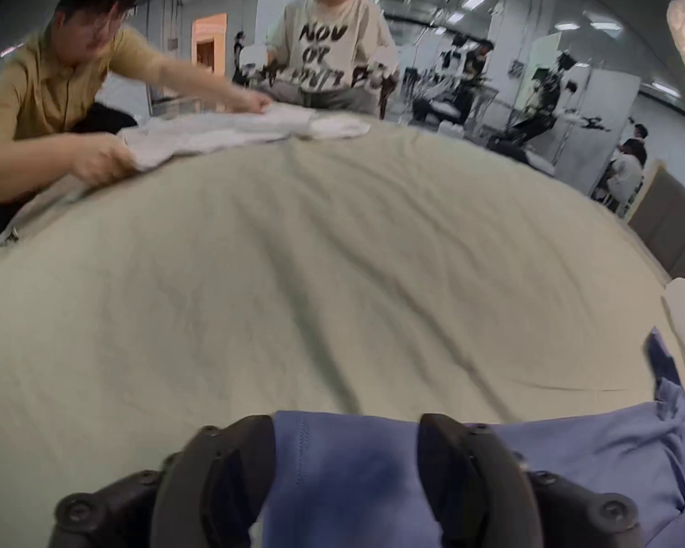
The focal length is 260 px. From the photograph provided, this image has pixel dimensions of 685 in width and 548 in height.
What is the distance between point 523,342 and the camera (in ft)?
0.550

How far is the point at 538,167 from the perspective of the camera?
1.817 metres

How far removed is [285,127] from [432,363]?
1.667 ft

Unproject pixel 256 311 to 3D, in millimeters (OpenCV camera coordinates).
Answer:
(-57, 24, 164)

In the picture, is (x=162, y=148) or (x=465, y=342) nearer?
(x=465, y=342)

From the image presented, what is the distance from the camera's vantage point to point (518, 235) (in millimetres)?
291

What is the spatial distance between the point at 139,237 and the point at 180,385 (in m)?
0.176

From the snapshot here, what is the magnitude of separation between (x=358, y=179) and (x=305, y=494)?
12.91 inches

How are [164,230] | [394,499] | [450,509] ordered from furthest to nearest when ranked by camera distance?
[164,230]
[394,499]
[450,509]

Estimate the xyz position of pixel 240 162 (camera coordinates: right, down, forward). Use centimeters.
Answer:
(-14.8, -16.6, 34.1)

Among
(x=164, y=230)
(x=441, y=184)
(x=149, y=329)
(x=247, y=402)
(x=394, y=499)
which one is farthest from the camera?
(x=441, y=184)

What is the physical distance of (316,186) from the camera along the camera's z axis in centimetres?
29.6

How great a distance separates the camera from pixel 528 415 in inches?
4.90

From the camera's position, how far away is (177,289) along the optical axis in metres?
0.169

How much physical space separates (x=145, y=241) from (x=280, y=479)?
0.237m

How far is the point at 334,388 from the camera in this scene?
132mm

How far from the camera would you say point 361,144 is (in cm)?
44.8

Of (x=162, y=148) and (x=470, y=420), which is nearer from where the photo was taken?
(x=470, y=420)

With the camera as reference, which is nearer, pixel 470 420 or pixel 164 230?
pixel 470 420

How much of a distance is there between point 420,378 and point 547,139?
13.531ft

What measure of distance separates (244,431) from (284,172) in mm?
308

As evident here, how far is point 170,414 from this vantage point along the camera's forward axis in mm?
107

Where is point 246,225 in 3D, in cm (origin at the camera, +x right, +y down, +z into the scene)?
(-8.9, -4.7, 22.9)
